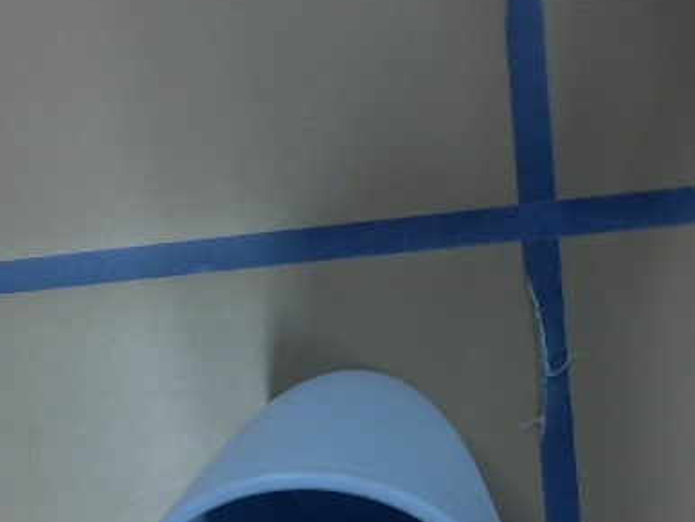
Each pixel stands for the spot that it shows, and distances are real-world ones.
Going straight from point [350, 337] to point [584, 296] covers 6.9 cm.
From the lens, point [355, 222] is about 24.7 cm away.
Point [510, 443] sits 25.5 cm from the camera.
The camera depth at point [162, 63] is 24.4 cm.
